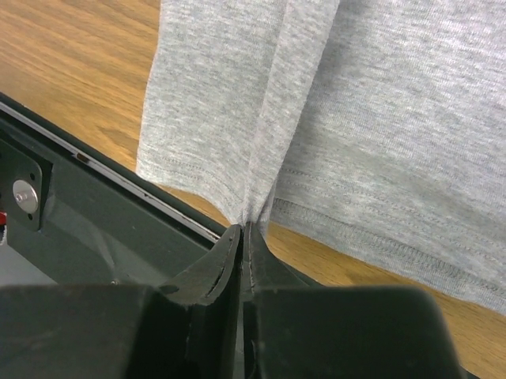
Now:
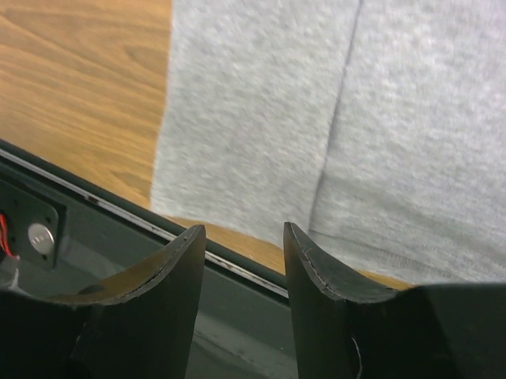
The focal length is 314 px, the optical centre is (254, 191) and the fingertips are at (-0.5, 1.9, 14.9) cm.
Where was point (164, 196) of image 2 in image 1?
[150, 159]
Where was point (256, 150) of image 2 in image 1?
[257, 113]
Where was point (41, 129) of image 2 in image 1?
[23, 72]
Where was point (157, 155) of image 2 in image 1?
[145, 108]
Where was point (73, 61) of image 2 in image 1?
out of view
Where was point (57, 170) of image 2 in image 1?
[41, 121]
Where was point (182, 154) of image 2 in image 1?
[172, 109]
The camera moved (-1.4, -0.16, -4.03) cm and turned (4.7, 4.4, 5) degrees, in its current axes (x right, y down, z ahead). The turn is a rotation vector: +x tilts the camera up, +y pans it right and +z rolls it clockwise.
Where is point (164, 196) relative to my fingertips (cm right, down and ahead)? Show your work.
In image 1: (150, 159)
Lens distortion: small
With the camera's turn undone = (150, 159) rotated by (-4.7, -4.4, -5) degrees = (122, 195)
Parallax in x = 122 − 164 = -42 px
Pixels from centre = 122 − 254 = -132 px
Depth = (focal length × move right − pixels from centre × move ahead) ÷ parallax = (314 × (-1.4) − (-132) × (-4.03)) ÷ (-42) = (-439.6 − 531.96) ÷ (-42) = -971.56 ÷ (-42) = 23.1 cm
Right of the camera = (x − centre x) × depth ÷ focal length = (164 − 254) × 23.1 ÷ 314 = -6.6 cm
Down from the camera = (y − centre y) × depth ÷ focal length = (196 − 191) × 23.1 ÷ 314 = 0.4 cm
From the fingertips = (right, down, depth) − fingertips = (-6.6, 0.4, 23.1) − (-0.5, 1.9, 14.9) = (-6.1, -1.5, 8.2) cm
Between the fingers? no
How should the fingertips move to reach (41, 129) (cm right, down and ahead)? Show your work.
In image 1: (23, 72)
Lens distortion: small
With the camera's turn undone = (23, 72) rotated by (-4.7, -4.4, -5) degrees = (-19, 116)
Parallax in x = -19 − 41 = -60 px
Pixels from centre = -19 − 254 = -273 px
Depth = (focal length × move right − pixels from centre × move ahead) ÷ parallax = (314 × (-1.4) − (-273) × (-4.03)) ÷ (-60) = (-439.6 − 1100.19) ÷ (-60) = -1539.79 ÷ (-60) = 25.7 cm
Right of the camera ≈ -17.7 cm
Down from the camera ≈ -5.1 cm
From the fingertips = (right, down, depth) − fingertips = (-17.7, -5.1, 25.7) − (-0.5, 1.9, 14.9) = (-17.2, -7.0, 10.8) cm
Between the fingers? no
